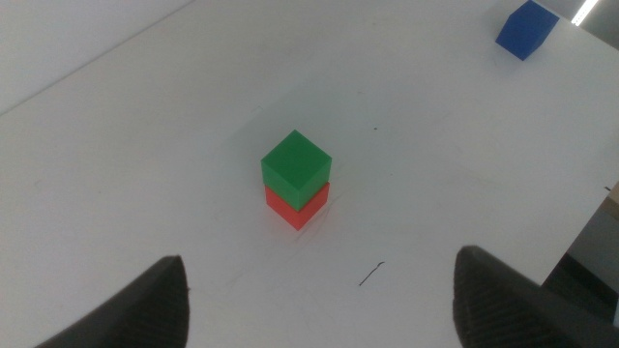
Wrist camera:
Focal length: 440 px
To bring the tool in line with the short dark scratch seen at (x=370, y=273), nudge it right.
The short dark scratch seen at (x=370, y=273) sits 479 millimetres from the camera.
